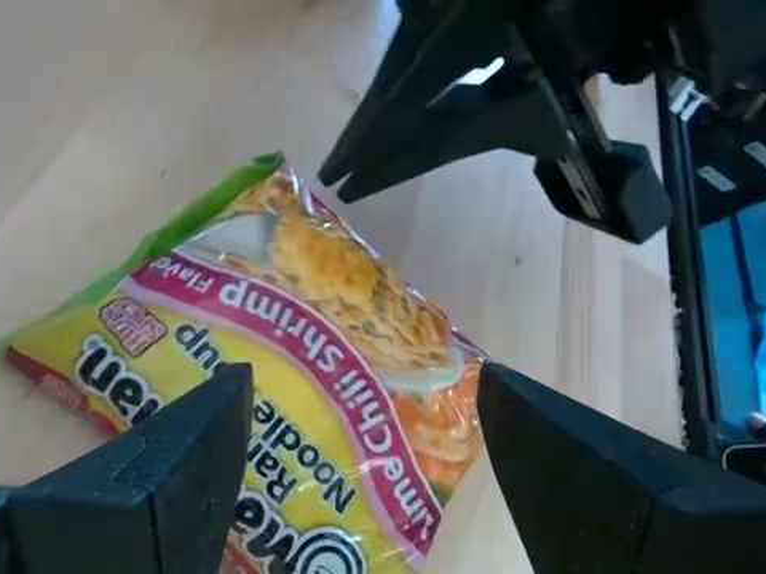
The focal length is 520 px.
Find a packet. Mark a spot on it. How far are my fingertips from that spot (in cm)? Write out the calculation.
Where the fingertips would meet: pixel (363, 382), depth ≈ 11.0 cm
Packet: pixel (256, 286), depth ≈ 16.0 cm
Forward = object depth − fingertip depth = 16.0 − 11.0 = 5.0 cm
Right of the fingertips ≈ -2.8 cm
Down from the fingertips ≈ -2.1 cm
Total distance = √(forward² + right² + down²) = √(5.0² + (-2.8)² + (-2.1)²) = 6.1 cm
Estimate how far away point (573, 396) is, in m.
0.259
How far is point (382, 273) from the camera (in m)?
0.182
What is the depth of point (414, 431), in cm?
16.4
